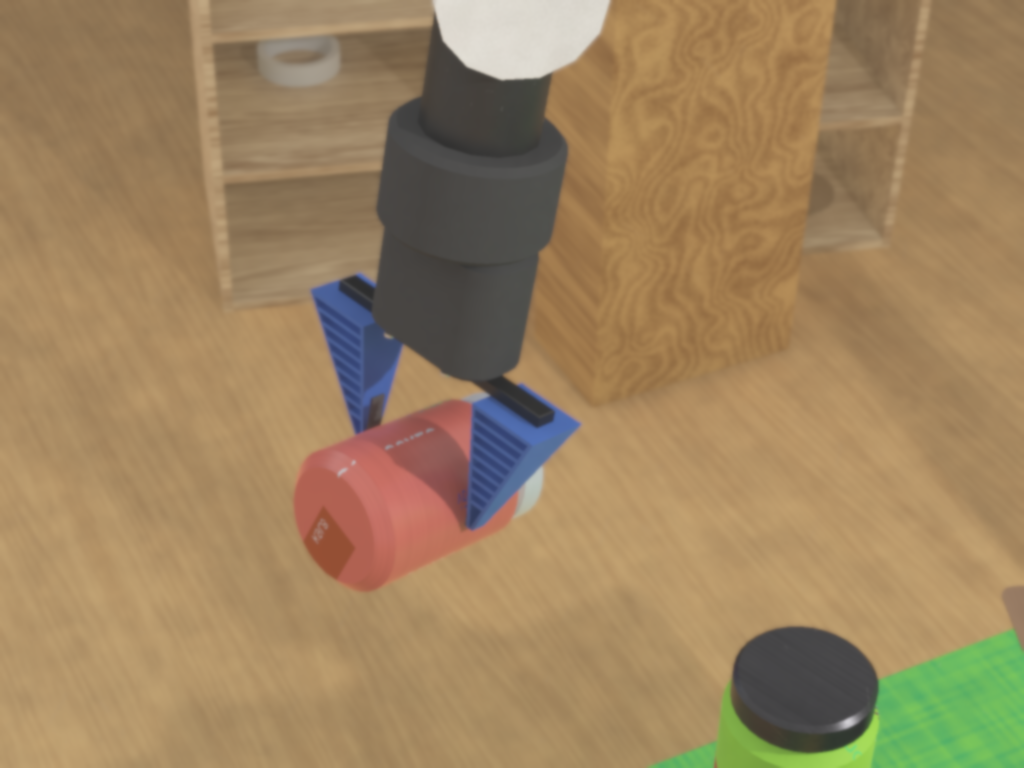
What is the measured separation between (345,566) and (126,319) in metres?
1.395

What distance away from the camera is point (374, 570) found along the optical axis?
0.832m

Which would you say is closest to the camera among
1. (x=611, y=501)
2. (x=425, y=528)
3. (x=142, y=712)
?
(x=425, y=528)

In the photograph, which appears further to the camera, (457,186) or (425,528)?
(425,528)

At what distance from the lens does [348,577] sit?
0.845 m

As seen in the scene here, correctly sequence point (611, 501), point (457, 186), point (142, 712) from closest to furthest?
point (457, 186) < point (142, 712) < point (611, 501)

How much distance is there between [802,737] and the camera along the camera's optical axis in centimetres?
74.5

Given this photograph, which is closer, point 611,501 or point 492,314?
point 492,314

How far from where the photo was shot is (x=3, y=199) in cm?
236.5

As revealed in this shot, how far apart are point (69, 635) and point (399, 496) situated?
41.86 inches

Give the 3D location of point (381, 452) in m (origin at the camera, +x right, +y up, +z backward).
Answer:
(-0.054, -0.029, -0.837)

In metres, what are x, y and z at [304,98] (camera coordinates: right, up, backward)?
(-0.229, 0.315, -2.219)

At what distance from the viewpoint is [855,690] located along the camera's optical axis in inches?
29.85

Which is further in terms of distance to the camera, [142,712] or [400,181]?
[142,712]

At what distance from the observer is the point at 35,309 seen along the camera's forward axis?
219.7cm

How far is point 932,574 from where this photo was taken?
1900 mm

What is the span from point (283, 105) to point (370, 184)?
0.694ft

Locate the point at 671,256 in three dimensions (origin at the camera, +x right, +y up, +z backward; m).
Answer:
(0.159, 0.127, -2.004)

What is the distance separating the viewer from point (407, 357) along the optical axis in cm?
214.4

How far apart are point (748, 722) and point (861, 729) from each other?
0.138ft

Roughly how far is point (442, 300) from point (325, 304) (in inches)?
3.50

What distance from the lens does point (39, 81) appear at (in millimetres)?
2579

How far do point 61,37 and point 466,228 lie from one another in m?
2.032
